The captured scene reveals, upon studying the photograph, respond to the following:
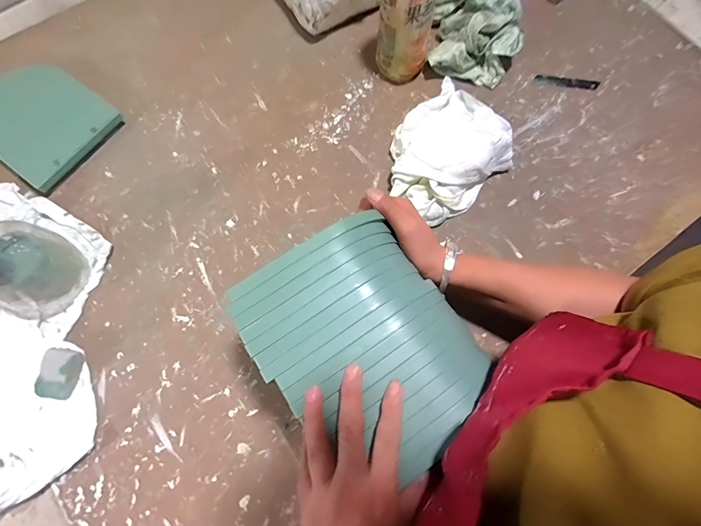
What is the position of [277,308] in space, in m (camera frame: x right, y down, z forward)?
(-0.063, 0.040, 0.308)

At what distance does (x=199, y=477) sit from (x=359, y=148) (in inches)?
18.07

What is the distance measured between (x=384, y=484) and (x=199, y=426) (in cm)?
26.1

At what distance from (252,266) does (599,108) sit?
1.791ft

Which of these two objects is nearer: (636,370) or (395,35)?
(636,370)

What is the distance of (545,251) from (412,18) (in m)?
0.342

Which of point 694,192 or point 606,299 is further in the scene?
point 694,192

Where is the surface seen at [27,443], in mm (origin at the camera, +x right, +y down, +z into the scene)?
(-355, 198, 391)

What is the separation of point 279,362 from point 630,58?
67.0 centimetres

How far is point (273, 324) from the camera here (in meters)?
0.303

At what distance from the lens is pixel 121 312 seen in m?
0.448

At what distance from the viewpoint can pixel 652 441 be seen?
0.176m

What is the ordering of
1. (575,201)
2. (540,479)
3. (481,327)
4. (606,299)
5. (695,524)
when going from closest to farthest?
(695,524) → (540,479) → (606,299) → (481,327) → (575,201)

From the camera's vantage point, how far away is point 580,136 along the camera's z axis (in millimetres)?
507

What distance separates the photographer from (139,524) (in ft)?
1.282

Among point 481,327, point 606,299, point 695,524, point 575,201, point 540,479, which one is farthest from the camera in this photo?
point 575,201

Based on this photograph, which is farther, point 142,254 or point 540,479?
point 142,254

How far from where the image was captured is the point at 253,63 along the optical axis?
1.805 feet

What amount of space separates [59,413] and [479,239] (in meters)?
0.549

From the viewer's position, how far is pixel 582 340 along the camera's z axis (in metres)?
0.242

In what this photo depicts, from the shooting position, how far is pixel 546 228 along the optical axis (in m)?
0.470

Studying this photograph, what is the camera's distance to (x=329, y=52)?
1.868 ft

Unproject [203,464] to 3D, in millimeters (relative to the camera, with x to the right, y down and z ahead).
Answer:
(-167, 230, 404)
